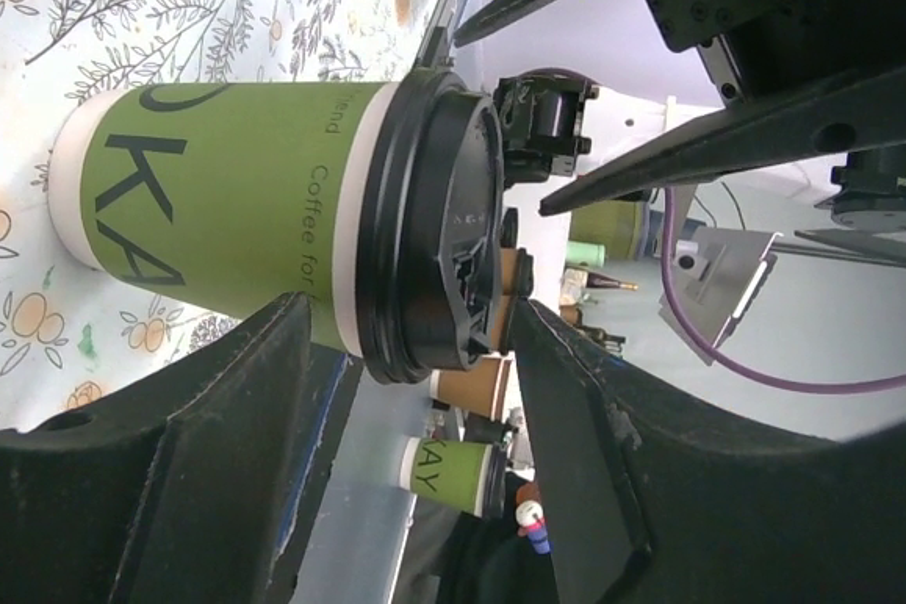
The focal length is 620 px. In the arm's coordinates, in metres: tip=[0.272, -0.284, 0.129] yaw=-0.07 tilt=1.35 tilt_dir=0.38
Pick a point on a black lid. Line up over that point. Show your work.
Black lid: pixel (426, 258)
Going straight down, the gripper lands at: (410, 308)
Gap right in the image ≈ 0.000 m
Gap up in the image ≈ 0.014 m
Image right, in the arm's axes = (cos(yaw), sin(yaw)) = (cos(-0.07), sin(-0.07)) = (0.998, -0.070)
Image up, in the arm's axes = (-sin(yaw), cos(yaw)) = (0.070, 0.998)
Move = gap right · image right + gap up · image up = 0.000 · (0.998, -0.070) + 0.014 · (0.070, 0.998) = (0.001, 0.014) m
Goal = tip + move = (0.272, -0.284) + (0.001, 0.014) = (0.273, -0.270) m
Distance to move = √(0.001² + 0.014²) = 0.014 m
Lined up before moving (within 0.02 m)? 0.014 < 0.02, so yes
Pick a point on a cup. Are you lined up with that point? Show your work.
Cup: pixel (221, 197)
Going straight down, the gripper lands at: (410, 308)
Gap right in the image ≈ 0.006 m, ignoring height (the point only appears left of the landing spot because of the viewpoint)
Gap up in the image ≈ 0.021 m
Image right, in the arm's axes = (cos(yaw), sin(yaw)) = (cos(-0.07), sin(-0.07)) = (0.998, -0.070)
Image up, in the arm's axes = (-sin(yaw), cos(yaw)) = (0.070, 0.998)
Move = gap right · image right + gap up · image up = 0.006 · (0.998, -0.070) + 0.021 · (0.070, 0.998) = (0.007, 0.021) m
Goal = tip + move = (0.272, -0.284) + (0.007, 0.021) = (0.279, -0.263) m
Distance to move = √(0.007² + 0.021²) = 0.022 m
Lined up (within 0.02 m)? 0.022 ≥ 0.02, so no
